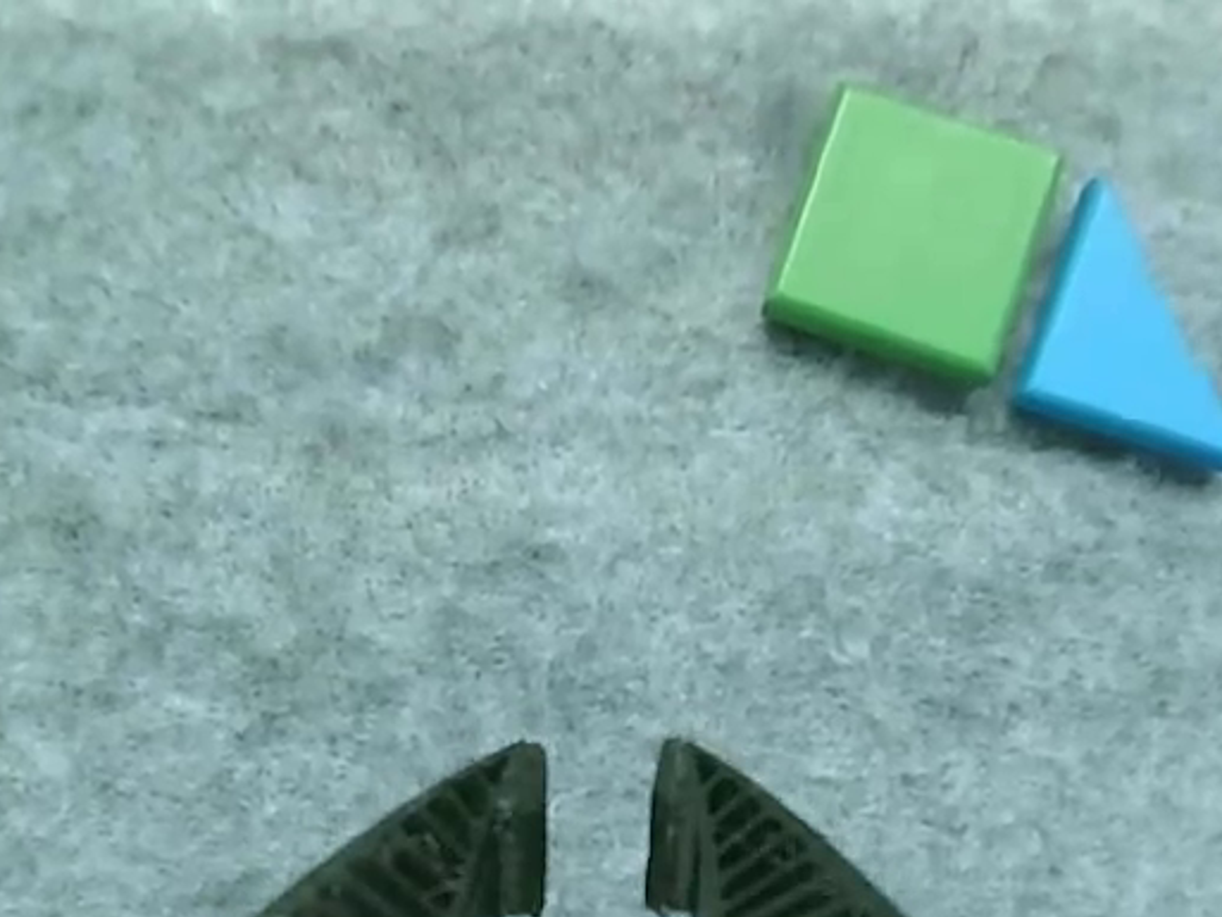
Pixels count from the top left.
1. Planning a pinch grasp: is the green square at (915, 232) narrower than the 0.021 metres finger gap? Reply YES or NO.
NO
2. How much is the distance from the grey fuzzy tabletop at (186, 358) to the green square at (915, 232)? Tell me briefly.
Looks like 0.113 metres.
